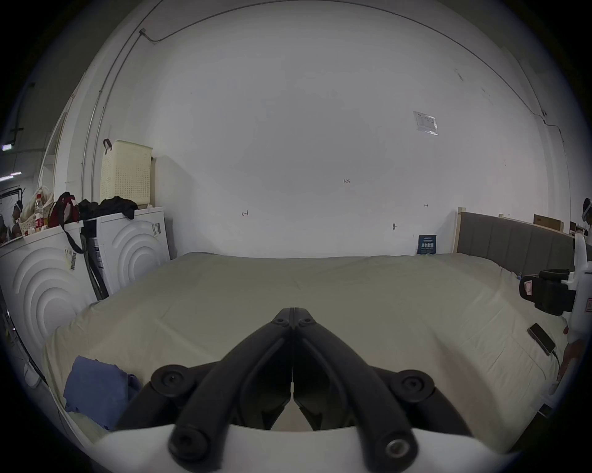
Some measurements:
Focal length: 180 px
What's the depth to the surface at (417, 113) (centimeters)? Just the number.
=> 87
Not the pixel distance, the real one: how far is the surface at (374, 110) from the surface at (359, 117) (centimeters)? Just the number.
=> 14
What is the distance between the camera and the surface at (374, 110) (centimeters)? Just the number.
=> 90
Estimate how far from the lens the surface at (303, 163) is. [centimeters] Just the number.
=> 101
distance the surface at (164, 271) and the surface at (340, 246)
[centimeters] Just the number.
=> 105
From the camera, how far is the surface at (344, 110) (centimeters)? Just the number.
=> 92
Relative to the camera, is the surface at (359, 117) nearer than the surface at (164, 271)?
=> No.
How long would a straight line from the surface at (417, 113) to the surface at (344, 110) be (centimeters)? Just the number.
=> 59
